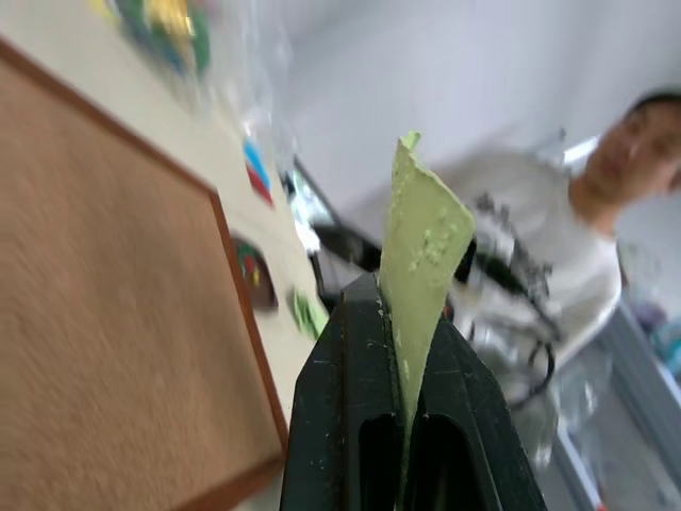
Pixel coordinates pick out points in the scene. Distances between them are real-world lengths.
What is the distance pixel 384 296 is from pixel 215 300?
0.31 meters

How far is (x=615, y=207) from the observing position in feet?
2.94

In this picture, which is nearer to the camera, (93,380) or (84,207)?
(93,380)

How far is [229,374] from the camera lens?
337 mm

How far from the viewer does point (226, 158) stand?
0.57m

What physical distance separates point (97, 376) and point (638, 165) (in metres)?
0.99

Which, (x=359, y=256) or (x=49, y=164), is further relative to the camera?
(x=359, y=256)

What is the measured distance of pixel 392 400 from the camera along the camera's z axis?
61 mm

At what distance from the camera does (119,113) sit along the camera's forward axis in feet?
1.12

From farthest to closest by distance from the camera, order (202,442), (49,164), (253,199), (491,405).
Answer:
(253,199) → (202,442) → (49,164) → (491,405)

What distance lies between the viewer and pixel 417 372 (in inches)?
2.43

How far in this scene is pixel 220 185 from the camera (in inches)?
19.86

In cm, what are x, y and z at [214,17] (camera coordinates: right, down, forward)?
(-15.0, -29.0, 50.6)

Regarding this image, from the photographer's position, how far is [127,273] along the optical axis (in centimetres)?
26.6

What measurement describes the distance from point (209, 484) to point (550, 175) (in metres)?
0.97

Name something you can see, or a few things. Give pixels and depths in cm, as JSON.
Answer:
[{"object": "white shirt", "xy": [552, 287], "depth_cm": 90.9}, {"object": "small dark tray", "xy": [255, 275], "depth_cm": 47.5}]

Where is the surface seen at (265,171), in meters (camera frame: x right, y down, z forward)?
(-0.125, -0.145, 0.724)

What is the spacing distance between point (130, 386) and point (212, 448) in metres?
0.08
